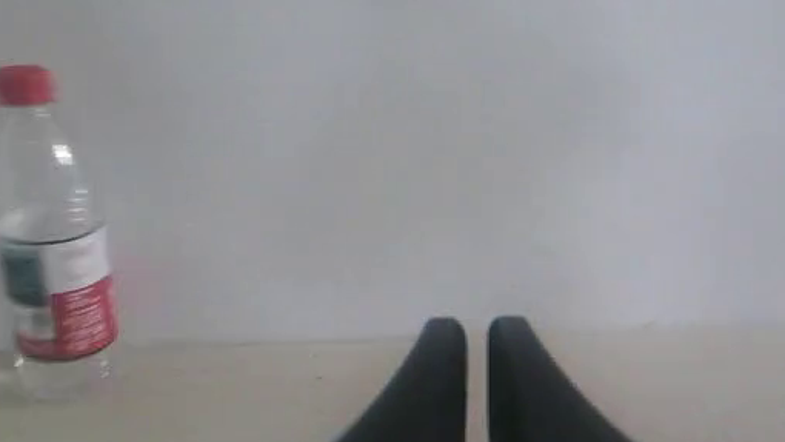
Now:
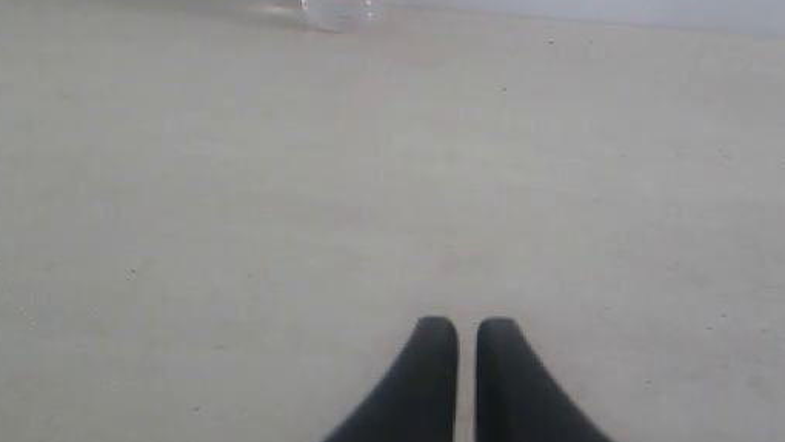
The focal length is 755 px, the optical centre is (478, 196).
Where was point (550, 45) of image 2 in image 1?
[316, 382]
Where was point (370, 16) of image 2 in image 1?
[105, 375]
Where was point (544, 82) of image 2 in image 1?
[305, 440]
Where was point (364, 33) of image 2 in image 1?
[95, 397]
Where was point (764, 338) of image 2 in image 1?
out of view
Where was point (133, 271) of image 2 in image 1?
out of view
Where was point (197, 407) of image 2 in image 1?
out of view
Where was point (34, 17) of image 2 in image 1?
out of view
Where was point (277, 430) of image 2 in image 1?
out of view
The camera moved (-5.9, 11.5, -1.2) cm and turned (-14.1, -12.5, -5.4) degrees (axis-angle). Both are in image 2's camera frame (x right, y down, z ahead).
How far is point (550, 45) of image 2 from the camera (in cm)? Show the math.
In image 1: (316, 382)
Lens distortion: small
Without the rotation = (316, 382) rotated by (14.1, 12.5, 5.4) degrees = (478, 183)
Shift in y = 183 − 45 = 138 px
Pixels from centre = 183 − 196 = -13 px
Depth = (focal length × move down − pixels from centre × move ahead) ÷ shift = (755 × 11.5 − (-13) × (-1.2)) ÷ 138 = (8682.5 − 15.6) ÷ 138 = 8666.9 ÷ 138 = 62.8 cm
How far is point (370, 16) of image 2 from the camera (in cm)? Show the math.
In image 1: (105, 375)
Lens distortion: small
Without the rotation = (105, 375) rotated by (14.1, 12.5, 5.4) degrees = (293, 154)
Shift in y = 154 − 16 = 138 px
Pixels from centre = 154 − 196 = -42 px
Depth = (focal length × move down − pixels from centre × move ahead) ÷ shift = (755 × 11.5 − (-42) × (-1.2)) ÷ 138 = (8682.5 − 50.4) ÷ 138 = 8632.1 ÷ 138 = 62.6 cm
